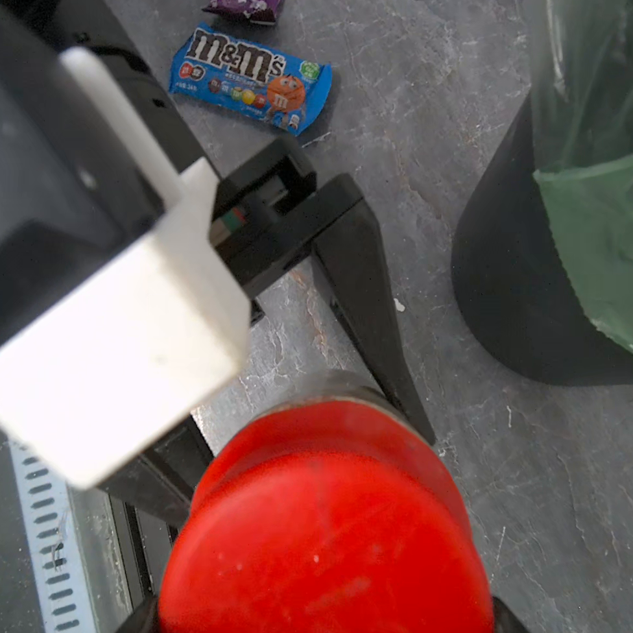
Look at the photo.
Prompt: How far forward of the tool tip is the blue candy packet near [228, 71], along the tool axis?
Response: Roughly 351 millimeters.

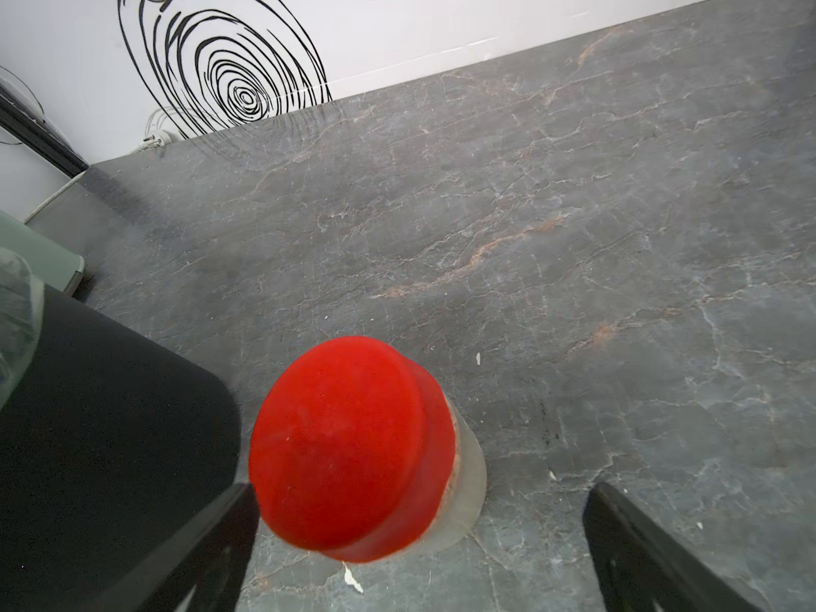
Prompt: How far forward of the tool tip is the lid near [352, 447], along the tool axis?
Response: Roughly 14 millimeters.

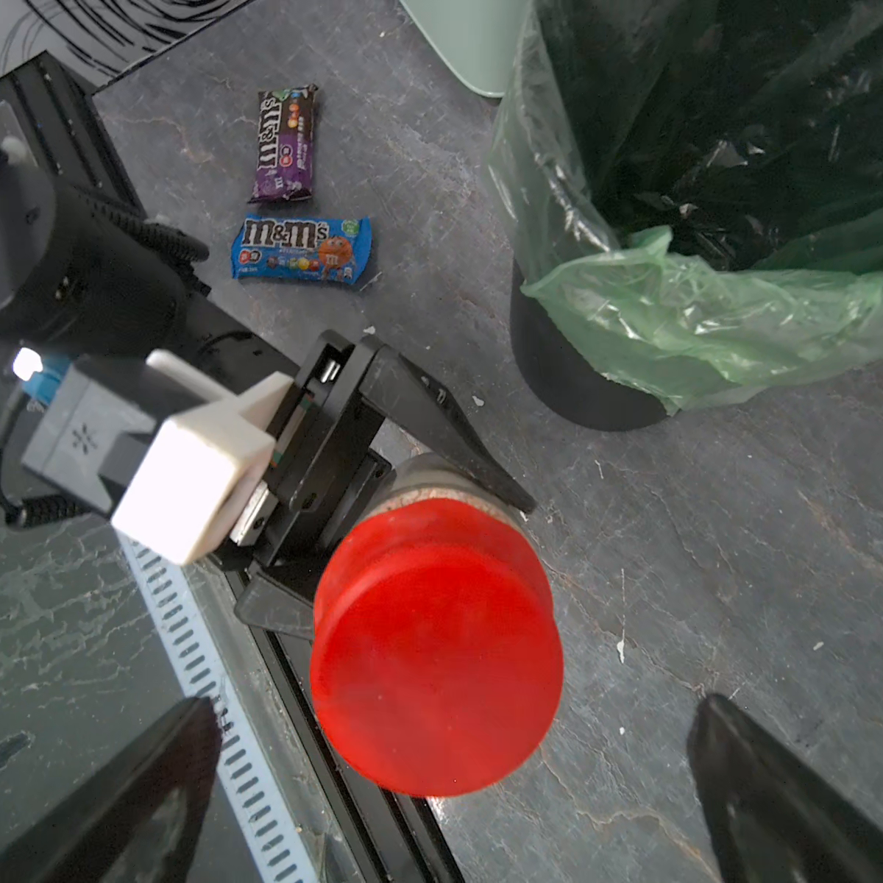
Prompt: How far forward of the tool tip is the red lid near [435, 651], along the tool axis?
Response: Roughly 23 millimeters.

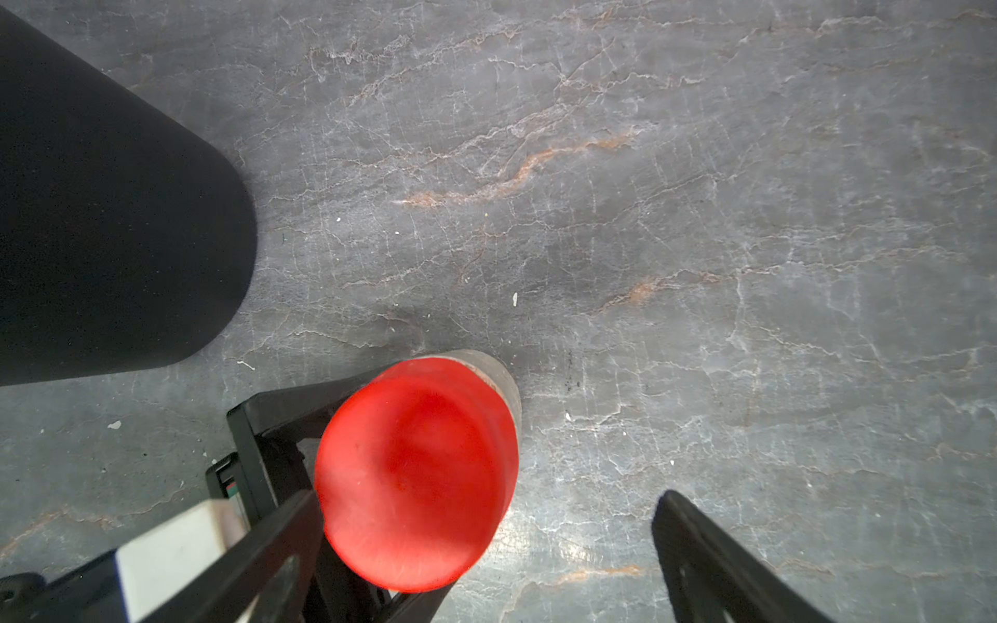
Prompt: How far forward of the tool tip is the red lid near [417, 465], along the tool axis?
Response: Roughly 16 millimeters.

